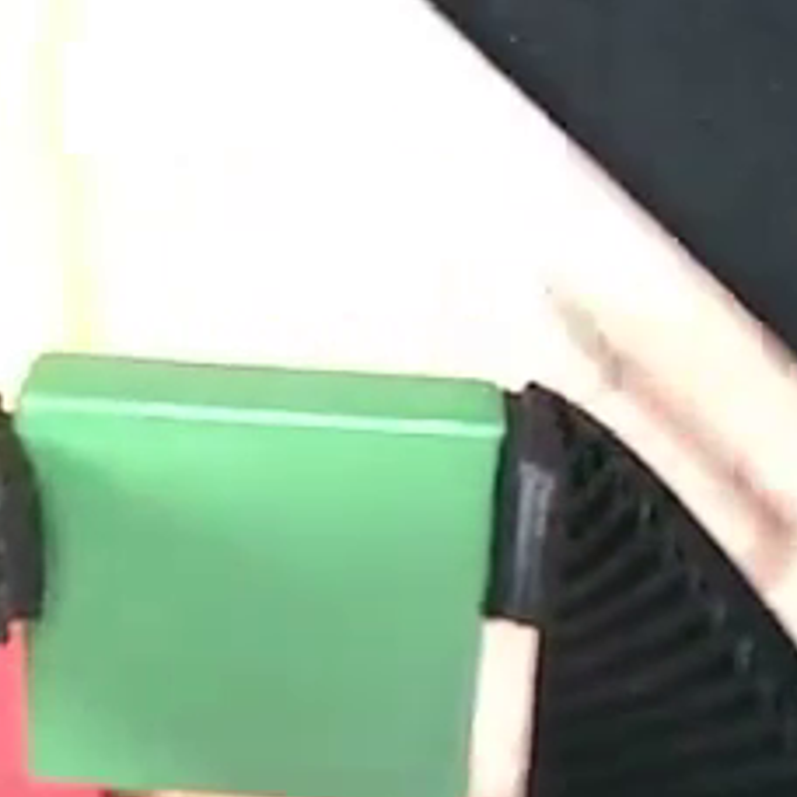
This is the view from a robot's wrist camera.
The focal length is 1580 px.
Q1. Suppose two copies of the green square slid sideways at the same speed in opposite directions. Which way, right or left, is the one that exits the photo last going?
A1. right

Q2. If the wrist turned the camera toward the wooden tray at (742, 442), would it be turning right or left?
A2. right

